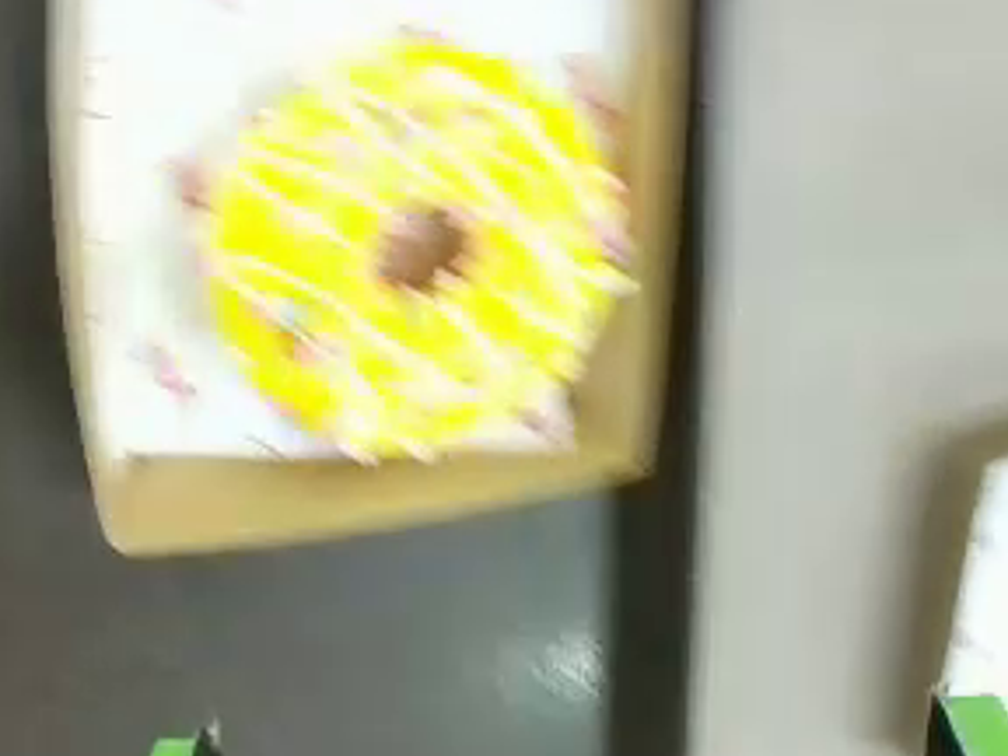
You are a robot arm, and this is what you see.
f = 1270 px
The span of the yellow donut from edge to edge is nine centimetres.
